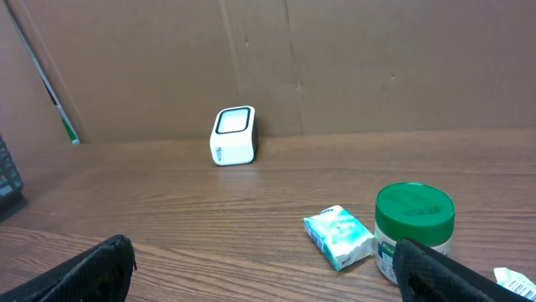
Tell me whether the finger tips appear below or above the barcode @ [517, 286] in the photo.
above
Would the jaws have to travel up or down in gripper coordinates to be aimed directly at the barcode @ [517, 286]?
down
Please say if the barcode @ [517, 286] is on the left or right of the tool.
right
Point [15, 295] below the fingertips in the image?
yes
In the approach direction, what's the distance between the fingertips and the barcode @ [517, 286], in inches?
3.0
